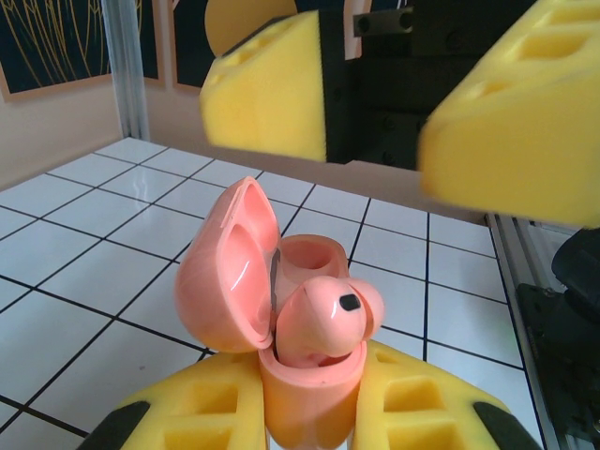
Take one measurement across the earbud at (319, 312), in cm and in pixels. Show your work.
Real span ≈ 1.7 cm
Edge pixels: (312, 278), (330, 363)
Span in the image = √((330 - 312)² + (363 - 278)²) = 87 px
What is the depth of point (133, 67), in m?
0.726
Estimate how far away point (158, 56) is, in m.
0.716
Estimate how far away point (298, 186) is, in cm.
65.1
